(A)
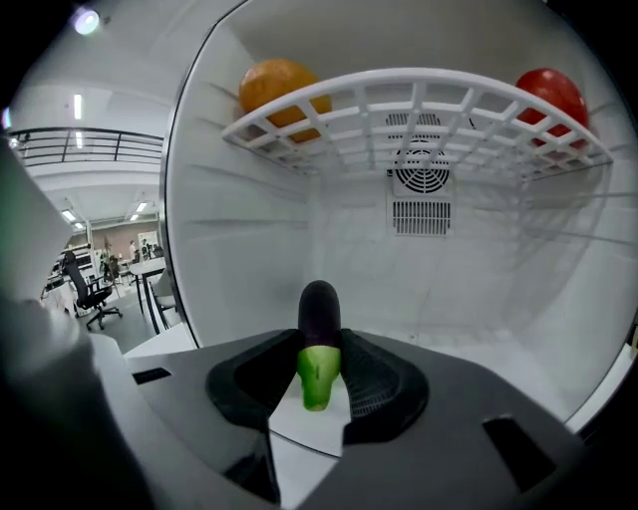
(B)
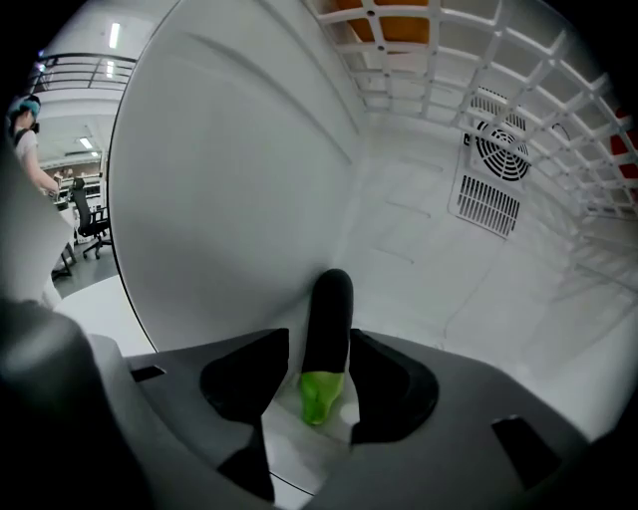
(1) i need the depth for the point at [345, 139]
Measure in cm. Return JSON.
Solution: {"estimate_cm": 12.1}
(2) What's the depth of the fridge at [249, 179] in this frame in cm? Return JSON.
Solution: {"estimate_cm": 6.6}
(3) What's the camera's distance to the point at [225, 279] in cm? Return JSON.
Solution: {"estimate_cm": 7.5}
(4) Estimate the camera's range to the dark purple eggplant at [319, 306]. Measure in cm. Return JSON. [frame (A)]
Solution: {"estimate_cm": 11.0}
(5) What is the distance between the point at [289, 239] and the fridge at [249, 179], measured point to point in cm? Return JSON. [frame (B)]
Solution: {"estimate_cm": 5.3}
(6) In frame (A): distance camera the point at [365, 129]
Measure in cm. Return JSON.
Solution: {"estimate_cm": 9.8}
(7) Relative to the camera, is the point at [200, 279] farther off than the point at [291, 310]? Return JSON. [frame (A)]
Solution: {"estimate": false}
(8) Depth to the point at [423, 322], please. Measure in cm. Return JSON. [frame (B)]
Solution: {"estimate_cm": 16.8}
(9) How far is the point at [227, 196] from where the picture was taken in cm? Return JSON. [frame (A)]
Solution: {"estimate_cm": 10.6}
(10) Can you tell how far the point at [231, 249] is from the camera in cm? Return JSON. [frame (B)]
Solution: {"estimate_cm": 7.3}
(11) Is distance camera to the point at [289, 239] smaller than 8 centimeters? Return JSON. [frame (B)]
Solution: {"estimate": false}
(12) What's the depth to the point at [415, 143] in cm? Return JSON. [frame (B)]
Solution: {"estimate_cm": 13.3}
